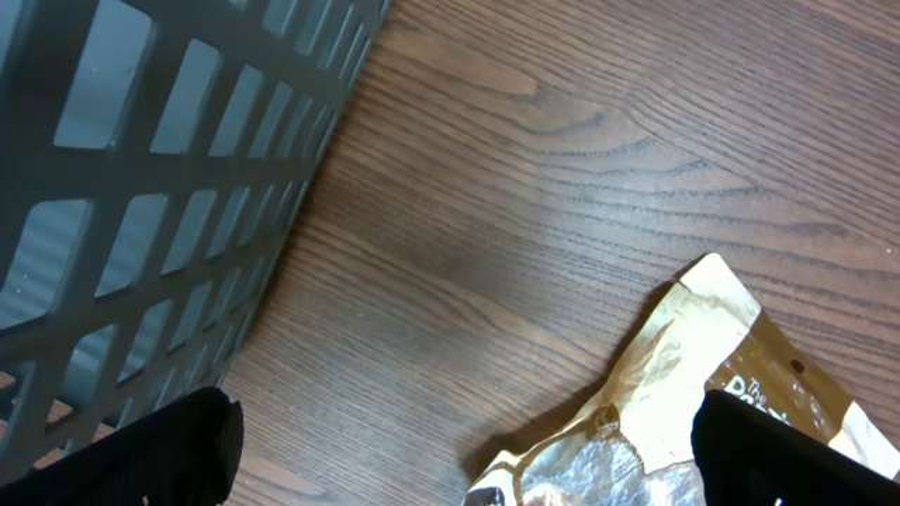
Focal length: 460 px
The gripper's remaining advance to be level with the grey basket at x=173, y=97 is 29 millimeters.
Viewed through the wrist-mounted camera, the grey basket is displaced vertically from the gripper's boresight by 60 millimeters up.
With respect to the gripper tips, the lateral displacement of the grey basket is 58 millimeters left.
